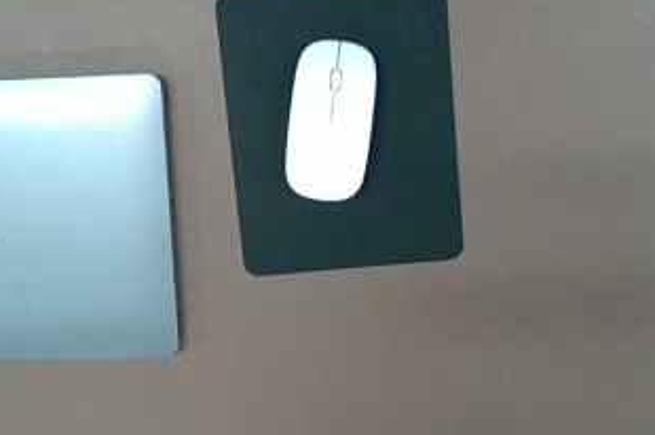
[request] More than 25 millimetres wide: is that true of the small glossy white oval mouse?
[reply] yep
